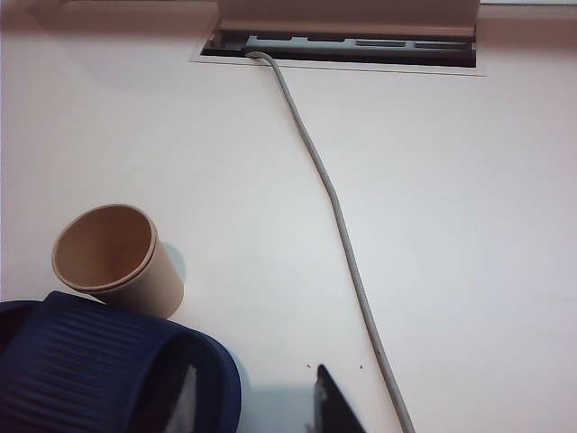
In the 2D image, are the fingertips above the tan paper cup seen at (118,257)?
No.
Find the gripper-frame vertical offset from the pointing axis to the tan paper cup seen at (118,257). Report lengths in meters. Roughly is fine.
Go 0.14 meters down.
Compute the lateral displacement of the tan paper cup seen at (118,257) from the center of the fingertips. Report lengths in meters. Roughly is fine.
Maybe 0.15 meters to the left.
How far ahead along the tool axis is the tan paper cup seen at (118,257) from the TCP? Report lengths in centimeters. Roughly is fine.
About 22 centimeters.
